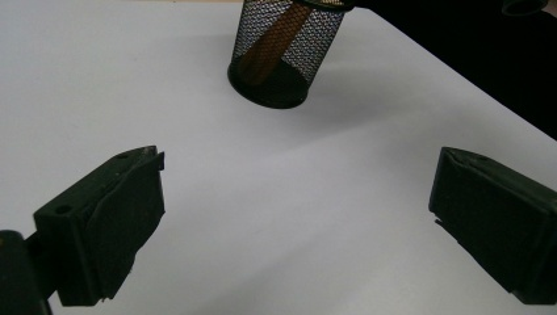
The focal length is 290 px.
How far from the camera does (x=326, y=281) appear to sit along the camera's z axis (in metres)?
0.169

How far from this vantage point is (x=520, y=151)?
359 millimetres

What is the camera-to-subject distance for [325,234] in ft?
0.624

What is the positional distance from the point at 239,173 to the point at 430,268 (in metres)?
0.150

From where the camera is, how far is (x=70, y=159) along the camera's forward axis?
16.9cm

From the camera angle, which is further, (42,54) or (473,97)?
(473,97)

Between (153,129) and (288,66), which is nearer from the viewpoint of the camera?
(153,129)

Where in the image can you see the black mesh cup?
[285,54]

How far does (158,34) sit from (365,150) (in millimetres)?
235

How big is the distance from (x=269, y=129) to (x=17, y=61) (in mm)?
193

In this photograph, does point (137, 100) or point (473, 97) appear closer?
point (137, 100)

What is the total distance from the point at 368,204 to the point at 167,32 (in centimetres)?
26.0

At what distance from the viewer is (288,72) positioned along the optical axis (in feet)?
0.793

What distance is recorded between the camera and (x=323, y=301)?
16.1 cm

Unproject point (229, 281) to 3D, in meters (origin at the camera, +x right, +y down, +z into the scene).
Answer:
(-0.026, 0.067, 0.152)

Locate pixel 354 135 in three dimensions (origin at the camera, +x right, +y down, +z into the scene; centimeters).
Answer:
(7.4, -2.0, 27.3)

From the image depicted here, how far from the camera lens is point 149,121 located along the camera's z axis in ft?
0.681

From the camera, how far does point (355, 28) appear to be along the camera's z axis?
465mm
